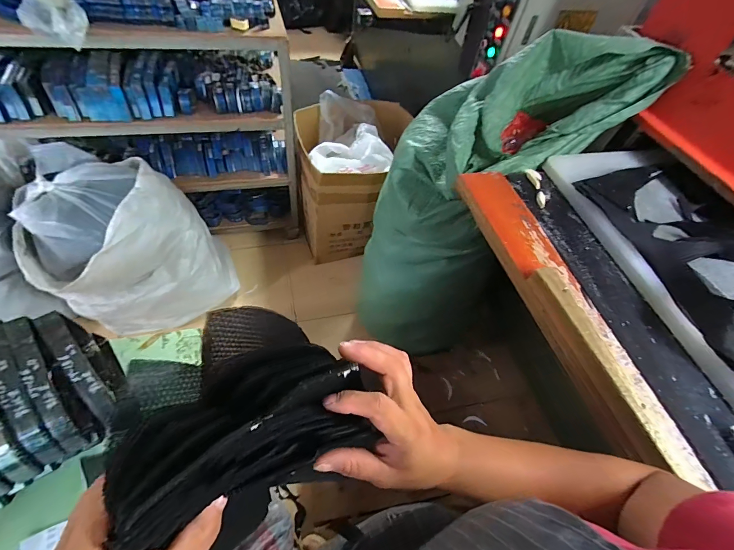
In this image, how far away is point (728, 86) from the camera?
0.664 m

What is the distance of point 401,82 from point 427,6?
35.62 inches

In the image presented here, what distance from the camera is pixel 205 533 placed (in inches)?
9.21

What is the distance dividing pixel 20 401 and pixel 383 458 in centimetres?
60.9

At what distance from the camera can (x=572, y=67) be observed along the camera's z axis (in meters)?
0.816

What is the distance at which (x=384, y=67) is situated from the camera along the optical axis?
7.745ft

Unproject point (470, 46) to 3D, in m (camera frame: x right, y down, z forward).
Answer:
(0.383, -0.847, 1.276)

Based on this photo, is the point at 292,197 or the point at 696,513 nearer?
the point at 696,513

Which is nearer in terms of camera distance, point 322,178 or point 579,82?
point 579,82

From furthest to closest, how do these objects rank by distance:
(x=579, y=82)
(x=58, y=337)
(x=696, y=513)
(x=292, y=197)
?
(x=292, y=197) → (x=579, y=82) → (x=58, y=337) → (x=696, y=513)

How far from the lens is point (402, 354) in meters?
0.304

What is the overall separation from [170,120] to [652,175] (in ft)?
4.932

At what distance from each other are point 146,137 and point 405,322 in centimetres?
133.7

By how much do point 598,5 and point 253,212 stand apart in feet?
5.225

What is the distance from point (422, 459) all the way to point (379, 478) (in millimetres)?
37

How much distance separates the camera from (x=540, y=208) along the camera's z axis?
2.556 feet

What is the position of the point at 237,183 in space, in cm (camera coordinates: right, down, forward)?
(-60.2, -42.4, 160.1)

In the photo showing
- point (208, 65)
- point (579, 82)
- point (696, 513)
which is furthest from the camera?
point (208, 65)

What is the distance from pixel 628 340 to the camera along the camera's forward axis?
0.594 metres

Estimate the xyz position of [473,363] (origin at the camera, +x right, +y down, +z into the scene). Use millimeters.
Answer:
(472, 397, 1517)

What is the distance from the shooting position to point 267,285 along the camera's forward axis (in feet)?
5.906

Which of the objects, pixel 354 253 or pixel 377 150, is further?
pixel 354 253

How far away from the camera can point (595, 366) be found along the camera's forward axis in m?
0.521
